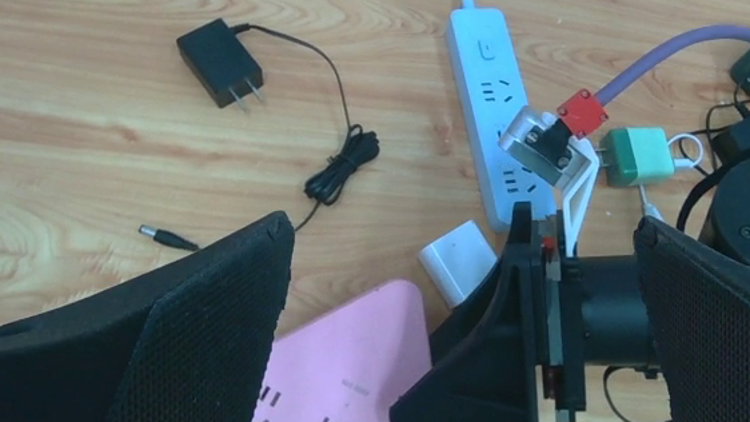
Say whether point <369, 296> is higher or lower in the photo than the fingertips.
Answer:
lower
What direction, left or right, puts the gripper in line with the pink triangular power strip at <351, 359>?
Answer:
left
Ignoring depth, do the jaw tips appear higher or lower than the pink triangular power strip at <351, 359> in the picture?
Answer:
higher
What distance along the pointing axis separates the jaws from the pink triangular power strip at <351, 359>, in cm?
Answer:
~3.2 cm
